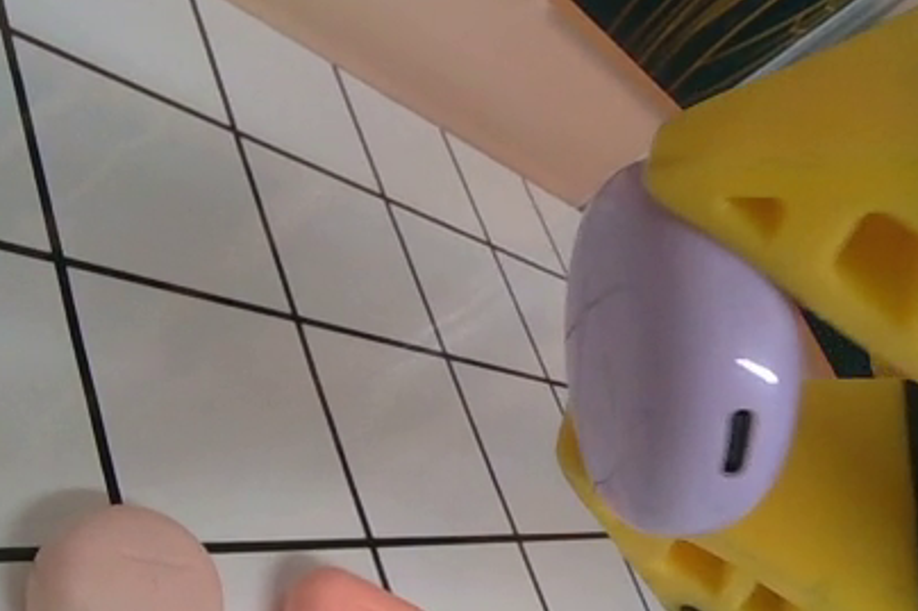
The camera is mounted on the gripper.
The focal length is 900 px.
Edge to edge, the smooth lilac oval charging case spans 1.2 inches.
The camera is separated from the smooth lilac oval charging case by 3.9 inches.
